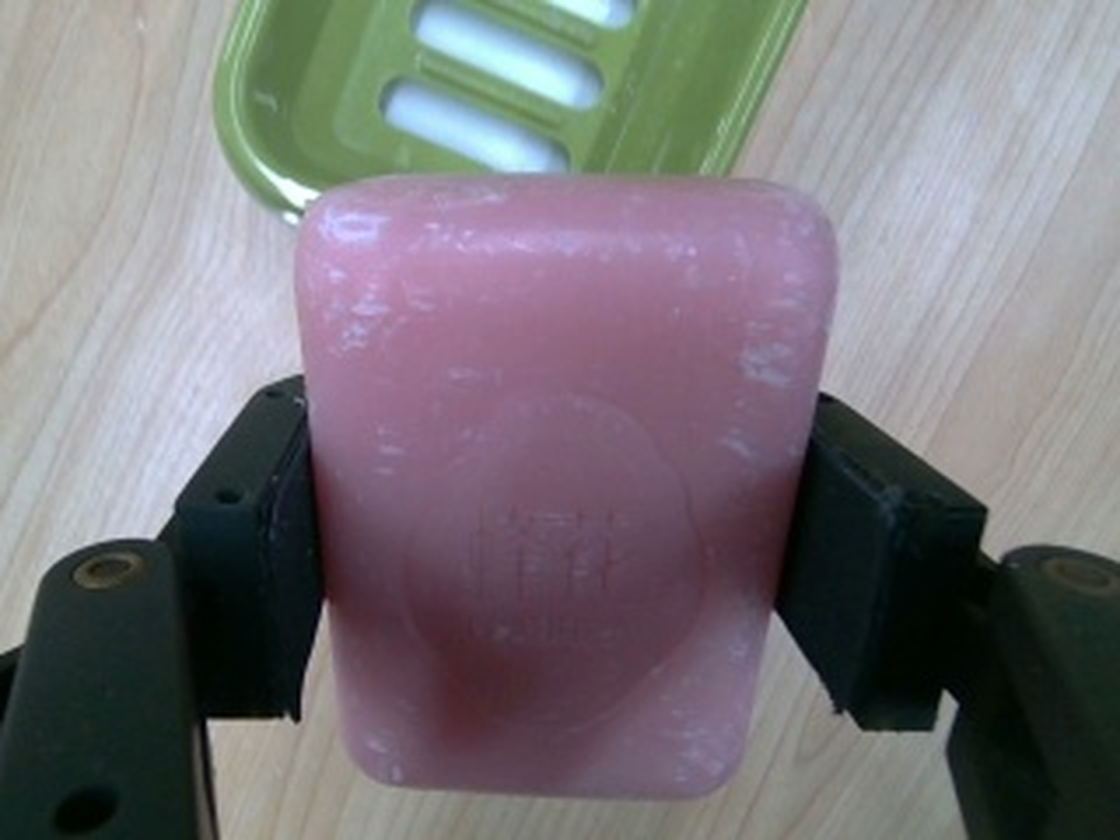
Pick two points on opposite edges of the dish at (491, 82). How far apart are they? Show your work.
Actual size ≈ 9.5 cm
Edges: (215, 112), (754, 112)
Size in the image = 754 - 215 = 539 px
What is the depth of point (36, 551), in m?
0.184
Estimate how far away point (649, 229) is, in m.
0.069
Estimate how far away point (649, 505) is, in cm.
7.5
